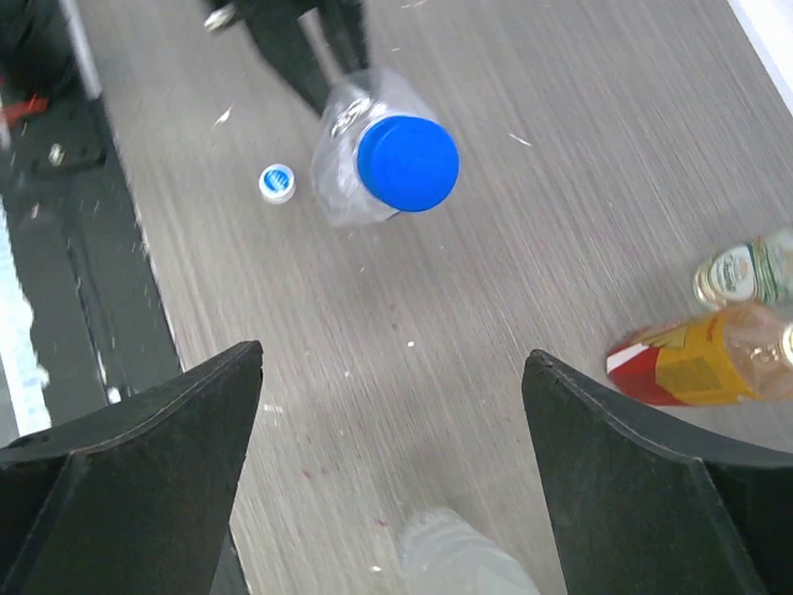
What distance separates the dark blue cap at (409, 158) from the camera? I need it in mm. 148
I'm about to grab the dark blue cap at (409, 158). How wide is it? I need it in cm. 3.2
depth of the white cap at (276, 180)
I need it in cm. 43.6
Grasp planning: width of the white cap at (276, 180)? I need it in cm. 3.1
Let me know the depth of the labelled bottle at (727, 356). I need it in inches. 12.6
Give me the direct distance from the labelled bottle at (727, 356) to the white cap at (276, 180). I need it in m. 0.377
